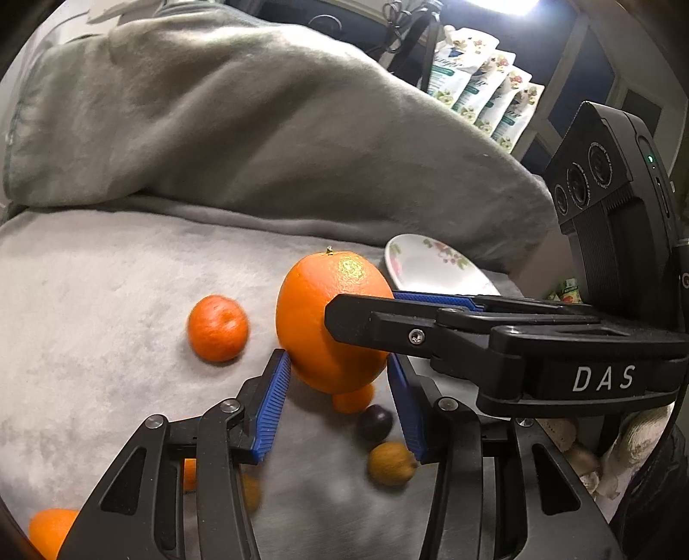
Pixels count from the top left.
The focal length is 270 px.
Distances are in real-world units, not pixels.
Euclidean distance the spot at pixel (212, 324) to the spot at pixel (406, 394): 0.109 meters.
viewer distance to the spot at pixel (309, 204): 0.273 meters.
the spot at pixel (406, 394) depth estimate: 0.088 meters.
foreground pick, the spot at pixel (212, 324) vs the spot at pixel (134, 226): The spot at pixel (212, 324).
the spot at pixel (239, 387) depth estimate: 0.145 meters.
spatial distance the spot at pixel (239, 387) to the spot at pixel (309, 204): 0.198 meters.
